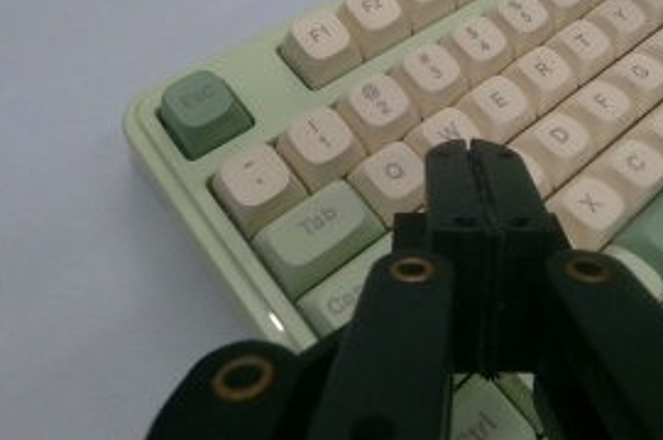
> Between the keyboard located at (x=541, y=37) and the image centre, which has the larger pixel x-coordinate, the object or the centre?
The object
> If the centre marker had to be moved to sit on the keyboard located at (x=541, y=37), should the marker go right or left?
Right
